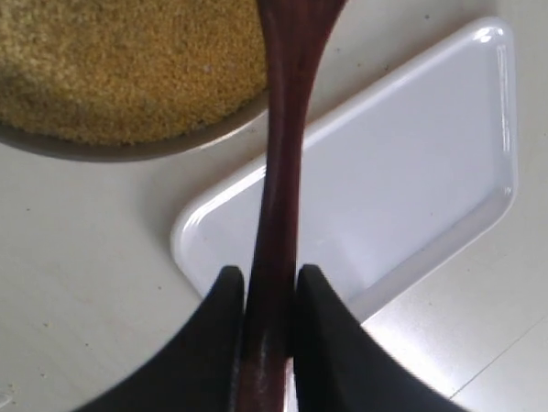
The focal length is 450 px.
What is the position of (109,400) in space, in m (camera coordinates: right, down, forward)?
(-0.023, 0.027, 0.064)

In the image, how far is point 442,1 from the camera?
27.4 cm

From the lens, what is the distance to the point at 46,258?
0.23m

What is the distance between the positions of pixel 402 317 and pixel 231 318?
0.37 meters

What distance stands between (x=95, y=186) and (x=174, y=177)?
4.0cm

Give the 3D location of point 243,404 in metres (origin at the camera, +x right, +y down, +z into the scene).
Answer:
(-0.007, 0.043, 0.102)

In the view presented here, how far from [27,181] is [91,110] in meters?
0.08

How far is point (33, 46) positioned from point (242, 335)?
10.4 centimetres

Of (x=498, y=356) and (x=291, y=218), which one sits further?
(x=498, y=356)

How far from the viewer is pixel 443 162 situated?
343mm

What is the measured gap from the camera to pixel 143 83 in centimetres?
15.2

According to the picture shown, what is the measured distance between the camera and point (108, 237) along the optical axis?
241 mm

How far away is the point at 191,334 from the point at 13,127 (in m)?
0.10

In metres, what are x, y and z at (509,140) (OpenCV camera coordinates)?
(0.187, -0.052, 0.362)

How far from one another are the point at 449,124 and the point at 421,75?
0.05m

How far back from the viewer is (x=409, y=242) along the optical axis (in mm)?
373

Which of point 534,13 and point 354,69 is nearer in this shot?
point 354,69

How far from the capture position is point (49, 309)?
0.806 feet

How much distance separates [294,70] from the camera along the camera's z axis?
0.10 metres

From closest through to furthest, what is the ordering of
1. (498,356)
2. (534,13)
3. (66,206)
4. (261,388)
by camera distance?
(261,388), (66,206), (534,13), (498,356)

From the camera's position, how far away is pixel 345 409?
0.06 meters

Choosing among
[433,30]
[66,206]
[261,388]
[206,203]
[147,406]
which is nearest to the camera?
[147,406]
